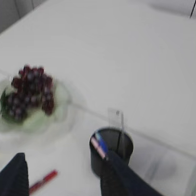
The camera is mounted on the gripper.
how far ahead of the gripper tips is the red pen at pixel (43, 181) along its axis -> around 31.3 cm
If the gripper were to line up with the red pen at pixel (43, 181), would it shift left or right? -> left
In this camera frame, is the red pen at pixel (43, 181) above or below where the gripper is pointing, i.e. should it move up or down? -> down
